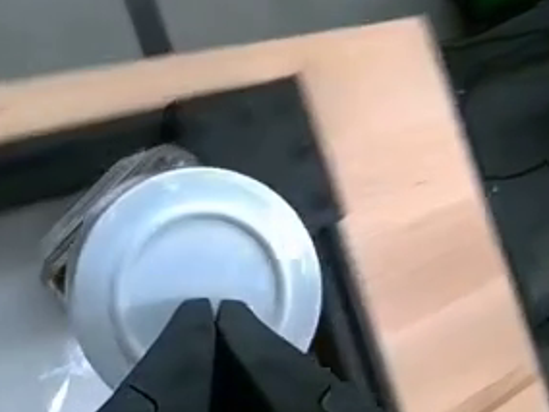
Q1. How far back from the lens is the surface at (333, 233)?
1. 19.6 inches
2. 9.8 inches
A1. 2

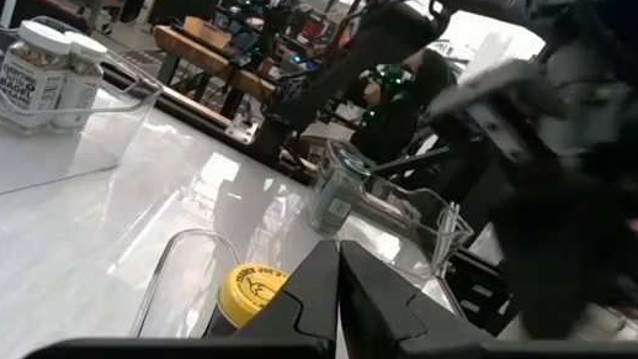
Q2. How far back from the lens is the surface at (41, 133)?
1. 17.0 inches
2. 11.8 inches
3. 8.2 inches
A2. 1

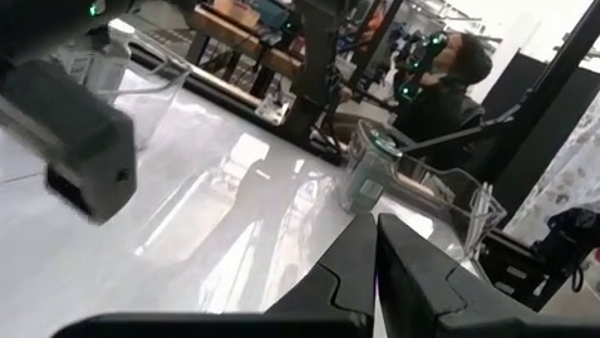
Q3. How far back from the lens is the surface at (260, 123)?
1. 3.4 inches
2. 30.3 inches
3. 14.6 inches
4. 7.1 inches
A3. 2

